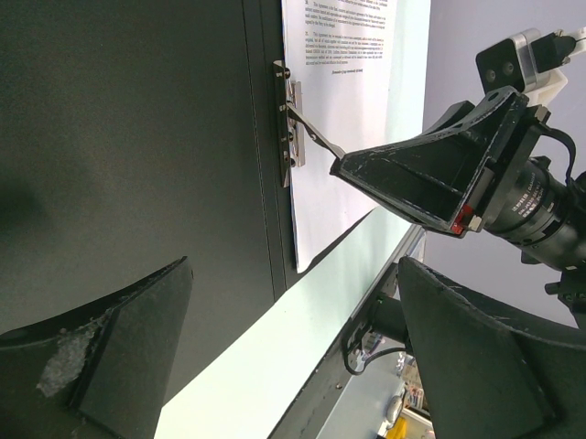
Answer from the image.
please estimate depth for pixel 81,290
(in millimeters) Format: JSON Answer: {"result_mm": 179}
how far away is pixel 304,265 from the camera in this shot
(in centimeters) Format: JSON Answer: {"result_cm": 37.1}
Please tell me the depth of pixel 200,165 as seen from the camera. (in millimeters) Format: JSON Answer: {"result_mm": 225}
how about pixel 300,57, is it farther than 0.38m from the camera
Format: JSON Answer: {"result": false}
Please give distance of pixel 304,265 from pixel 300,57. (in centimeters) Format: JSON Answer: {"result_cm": 19.7}
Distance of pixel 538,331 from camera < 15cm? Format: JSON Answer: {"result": true}
